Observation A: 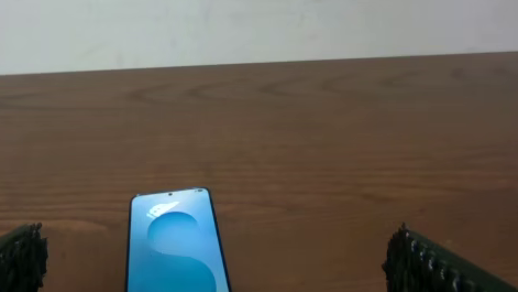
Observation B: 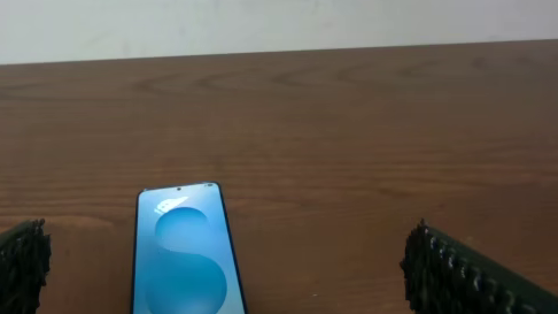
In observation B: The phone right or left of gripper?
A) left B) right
A)
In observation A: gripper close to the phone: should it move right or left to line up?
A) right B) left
B)
